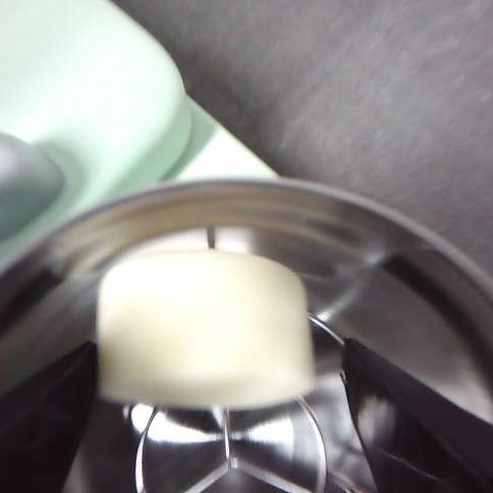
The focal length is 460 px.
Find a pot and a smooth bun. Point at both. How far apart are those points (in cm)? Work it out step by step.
Pot: at (294, 200), depth ≈ 10.8 cm
Smooth bun: at (202, 324), depth ≈ 10.8 cm
Difference across the image ≈ 3.6 cm
Depth difference = 10.8 - 10.8 = 0.0 cm
Distance = √(difference across the image² + depth difference²) = √(3.6² + 0.0²) = 3.6 cm
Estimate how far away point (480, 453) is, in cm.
7.2
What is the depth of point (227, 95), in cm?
25.9
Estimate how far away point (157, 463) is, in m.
0.160
